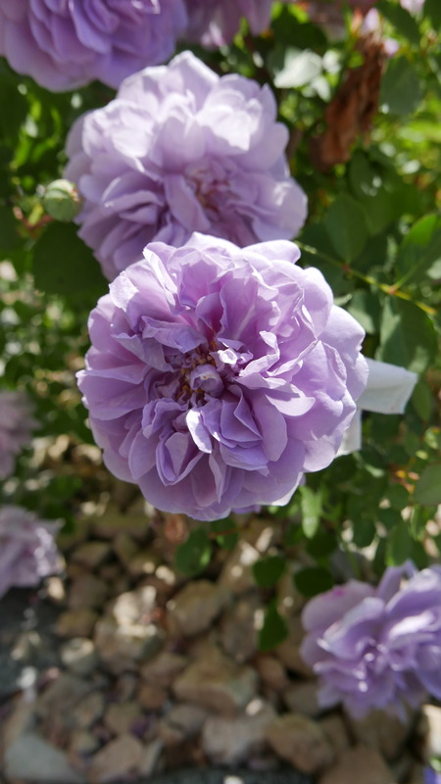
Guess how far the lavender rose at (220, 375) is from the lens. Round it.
31 centimeters

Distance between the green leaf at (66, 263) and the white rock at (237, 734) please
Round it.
22 centimeters

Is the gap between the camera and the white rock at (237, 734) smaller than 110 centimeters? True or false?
true

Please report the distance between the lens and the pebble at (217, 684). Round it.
49 centimeters

